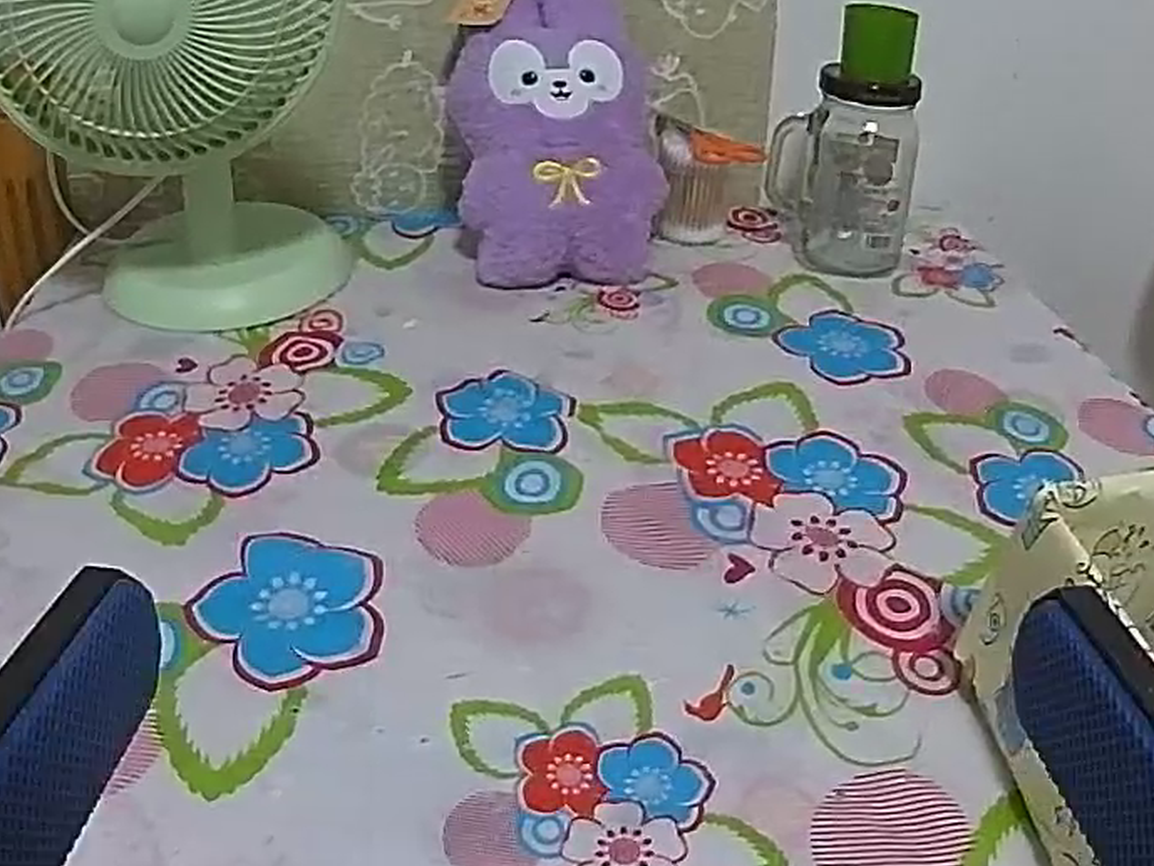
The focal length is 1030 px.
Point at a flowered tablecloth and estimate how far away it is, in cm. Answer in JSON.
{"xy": [404, 538], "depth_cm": 44.9}
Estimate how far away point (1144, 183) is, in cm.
88.6
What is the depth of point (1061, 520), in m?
0.312
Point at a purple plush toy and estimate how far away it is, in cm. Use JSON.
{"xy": [558, 156], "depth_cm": 66.5}
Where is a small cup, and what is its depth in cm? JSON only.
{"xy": [697, 186], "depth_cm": 73.5}
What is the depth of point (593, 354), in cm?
60.3
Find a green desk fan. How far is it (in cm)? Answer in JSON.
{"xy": [170, 52], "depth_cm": 49.8}
